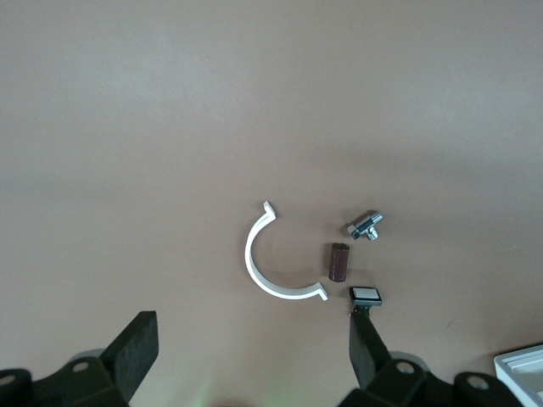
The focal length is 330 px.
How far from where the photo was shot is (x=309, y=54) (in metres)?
0.48

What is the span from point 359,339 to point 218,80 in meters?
0.45

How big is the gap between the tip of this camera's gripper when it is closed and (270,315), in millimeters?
460

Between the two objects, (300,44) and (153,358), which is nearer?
(153,358)

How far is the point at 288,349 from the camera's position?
62.4 centimetres

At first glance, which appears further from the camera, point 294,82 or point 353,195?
point 353,195

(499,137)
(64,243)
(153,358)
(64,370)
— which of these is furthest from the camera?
(64,243)

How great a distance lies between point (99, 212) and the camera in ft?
1.81

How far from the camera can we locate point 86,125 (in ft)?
1.69

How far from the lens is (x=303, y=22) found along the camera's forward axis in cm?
47.1

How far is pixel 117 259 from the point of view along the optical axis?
0.58 metres

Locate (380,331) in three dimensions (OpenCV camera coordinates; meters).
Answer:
(0.199, 0.234, 0.612)

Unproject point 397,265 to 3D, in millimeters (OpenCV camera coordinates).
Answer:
(216, 103, 575)

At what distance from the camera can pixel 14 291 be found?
1.956 ft

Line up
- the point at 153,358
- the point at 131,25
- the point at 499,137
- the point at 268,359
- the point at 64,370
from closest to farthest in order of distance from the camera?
the point at 64,370 < the point at 153,358 < the point at 131,25 < the point at 499,137 < the point at 268,359

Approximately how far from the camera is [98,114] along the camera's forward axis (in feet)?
1.67

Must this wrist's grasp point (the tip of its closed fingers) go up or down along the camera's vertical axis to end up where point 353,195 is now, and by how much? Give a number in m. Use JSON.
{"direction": "up", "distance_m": 0.081}

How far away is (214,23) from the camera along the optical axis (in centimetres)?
47.2

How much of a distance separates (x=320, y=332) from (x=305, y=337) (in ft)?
0.10

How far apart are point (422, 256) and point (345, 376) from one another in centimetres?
28.0

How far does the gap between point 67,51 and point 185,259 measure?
0.37 metres

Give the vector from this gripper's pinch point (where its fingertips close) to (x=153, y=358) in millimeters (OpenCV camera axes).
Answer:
(-45, 7, -15)

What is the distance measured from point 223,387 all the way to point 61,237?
1.360 feet

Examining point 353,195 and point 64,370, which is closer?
point 64,370

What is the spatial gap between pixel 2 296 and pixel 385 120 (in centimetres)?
73.9

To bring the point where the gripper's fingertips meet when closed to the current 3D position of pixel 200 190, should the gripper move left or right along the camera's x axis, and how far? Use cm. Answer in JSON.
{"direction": "left", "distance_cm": 11.0}

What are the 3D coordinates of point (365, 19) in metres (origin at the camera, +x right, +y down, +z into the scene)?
(0.131, -0.270, 0.469)
